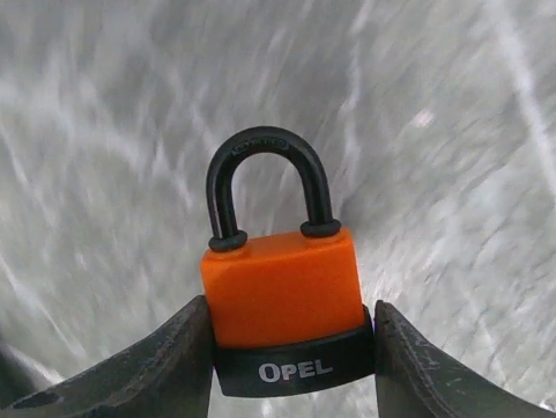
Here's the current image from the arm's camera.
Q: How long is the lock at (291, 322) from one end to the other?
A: approximately 7.2 cm
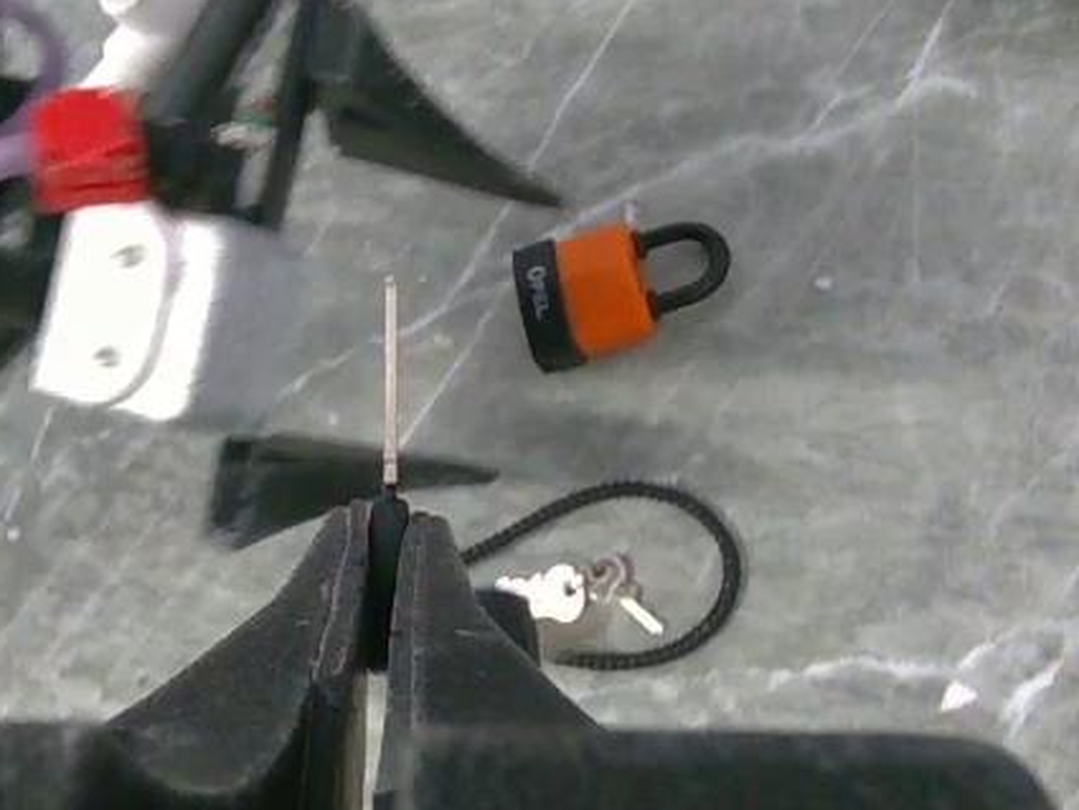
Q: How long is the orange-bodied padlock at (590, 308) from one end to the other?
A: approximately 7.3 cm
